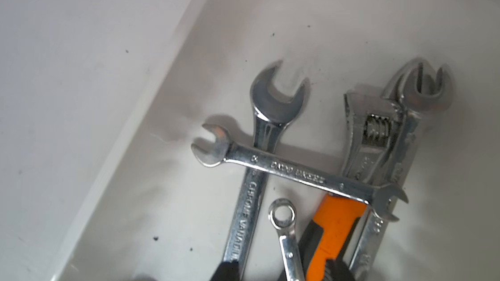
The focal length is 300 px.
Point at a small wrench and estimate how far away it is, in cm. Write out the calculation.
Pixel: (226, 152)
Edge pixels: (212, 145), (389, 205)
Apparent size = sqrt((389 - 212)**2 + (205 - 145)**2) = 187 px
Physical size ~ 10.3 cm
Depth = focal length * physical size / apparent size = 300 * 10.3 / 187 = 16.5 cm
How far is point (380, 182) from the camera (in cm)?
17.1
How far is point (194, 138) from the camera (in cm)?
17.5
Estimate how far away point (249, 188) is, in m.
0.17
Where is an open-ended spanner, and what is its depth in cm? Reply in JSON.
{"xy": [274, 111], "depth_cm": 17.6}
